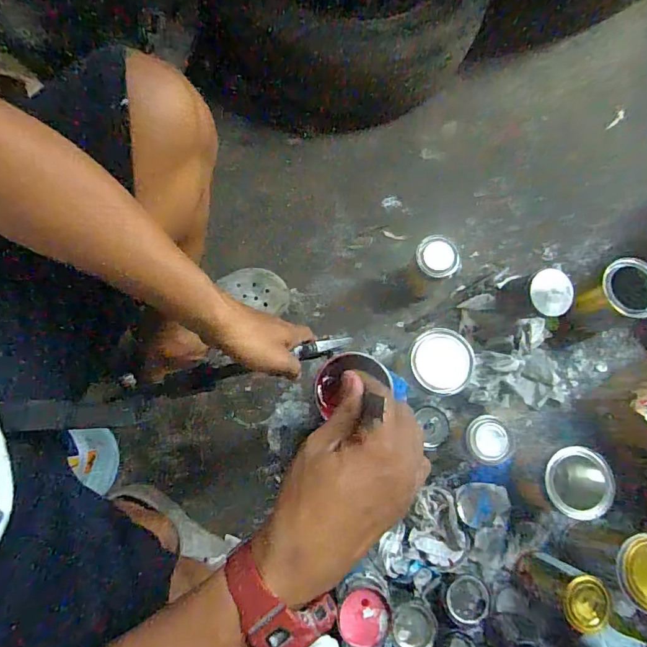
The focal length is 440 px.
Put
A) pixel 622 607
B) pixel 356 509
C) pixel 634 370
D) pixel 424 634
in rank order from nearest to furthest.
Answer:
pixel 356 509 < pixel 424 634 < pixel 622 607 < pixel 634 370

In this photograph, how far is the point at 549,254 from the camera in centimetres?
88.4

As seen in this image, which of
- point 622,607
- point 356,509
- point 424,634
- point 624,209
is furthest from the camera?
point 624,209

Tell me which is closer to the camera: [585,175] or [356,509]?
[356,509]

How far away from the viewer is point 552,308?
710 millimetres

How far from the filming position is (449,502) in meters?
0.712

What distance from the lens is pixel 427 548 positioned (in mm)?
714

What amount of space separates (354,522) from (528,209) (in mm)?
845

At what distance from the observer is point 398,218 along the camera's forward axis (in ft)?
2.944

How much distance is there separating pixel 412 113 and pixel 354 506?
88.2 cm

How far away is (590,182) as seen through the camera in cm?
95.2

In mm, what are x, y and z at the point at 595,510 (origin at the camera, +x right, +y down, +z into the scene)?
(399, 275, 636)

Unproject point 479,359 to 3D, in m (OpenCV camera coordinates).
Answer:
(0.278, 0.065, 0.781)

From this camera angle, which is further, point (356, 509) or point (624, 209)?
point (624, 209)

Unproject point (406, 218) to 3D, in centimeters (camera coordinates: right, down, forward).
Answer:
(16.8, -21.4, 89.9)

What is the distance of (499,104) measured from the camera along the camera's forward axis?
97.5 centimetres

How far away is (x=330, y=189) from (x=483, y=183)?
325mm

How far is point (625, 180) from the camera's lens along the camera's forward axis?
958 millimetres

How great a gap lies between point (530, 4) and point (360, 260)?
60.3 centimetres

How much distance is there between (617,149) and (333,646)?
112.4 cm

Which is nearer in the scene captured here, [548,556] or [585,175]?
[548,556]

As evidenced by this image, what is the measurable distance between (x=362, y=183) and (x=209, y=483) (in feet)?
2.099

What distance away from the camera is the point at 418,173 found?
0.931 metres
